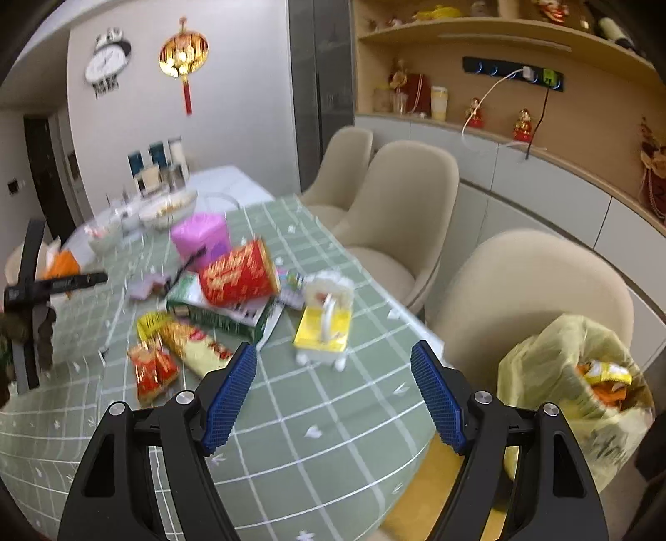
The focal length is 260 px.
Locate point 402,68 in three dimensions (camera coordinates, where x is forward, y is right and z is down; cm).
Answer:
(100.6, 36.4, -113.0)

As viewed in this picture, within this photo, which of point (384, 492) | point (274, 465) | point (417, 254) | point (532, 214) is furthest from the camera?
point (417, 254)

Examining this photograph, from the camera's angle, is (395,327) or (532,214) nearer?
(395,327)

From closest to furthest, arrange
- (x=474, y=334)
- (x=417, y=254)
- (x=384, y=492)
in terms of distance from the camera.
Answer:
(x=384, y=492), (x=474, y=334), (x=417, y=254)

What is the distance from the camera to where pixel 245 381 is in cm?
9.8

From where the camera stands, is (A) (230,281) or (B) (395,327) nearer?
(A) (230,281)

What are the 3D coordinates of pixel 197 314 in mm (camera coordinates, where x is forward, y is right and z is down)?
(290, -173, 45)

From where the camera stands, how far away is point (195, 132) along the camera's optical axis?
57.39 inches

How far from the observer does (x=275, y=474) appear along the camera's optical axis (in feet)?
0.573

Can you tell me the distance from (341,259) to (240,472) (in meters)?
0.337

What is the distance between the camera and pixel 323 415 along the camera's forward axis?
0.730 feet

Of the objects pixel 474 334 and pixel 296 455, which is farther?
pixel 474 334

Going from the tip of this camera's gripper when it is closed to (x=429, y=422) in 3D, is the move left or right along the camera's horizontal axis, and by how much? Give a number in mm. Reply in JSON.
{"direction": "right", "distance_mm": 91}

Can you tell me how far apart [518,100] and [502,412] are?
45.76 inches

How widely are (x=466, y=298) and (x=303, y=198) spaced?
1.258 metres

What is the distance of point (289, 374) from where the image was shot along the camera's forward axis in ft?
0.854

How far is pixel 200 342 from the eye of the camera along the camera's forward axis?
0.256m

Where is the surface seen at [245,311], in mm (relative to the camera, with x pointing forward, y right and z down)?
(293, -106, 38)

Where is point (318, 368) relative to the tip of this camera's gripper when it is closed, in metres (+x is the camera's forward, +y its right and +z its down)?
(0.136, -0.019, 0.059)

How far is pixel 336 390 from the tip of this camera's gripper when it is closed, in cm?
13.7

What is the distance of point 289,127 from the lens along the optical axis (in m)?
1.802

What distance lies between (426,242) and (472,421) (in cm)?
78.2

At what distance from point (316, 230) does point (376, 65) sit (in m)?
1.185

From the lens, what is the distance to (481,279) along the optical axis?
301mm

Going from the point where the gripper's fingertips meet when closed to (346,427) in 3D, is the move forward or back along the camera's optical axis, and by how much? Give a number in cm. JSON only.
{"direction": "forward", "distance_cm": 8.2}

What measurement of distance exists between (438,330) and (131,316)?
47.8 centimetres

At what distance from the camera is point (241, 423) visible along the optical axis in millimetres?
213
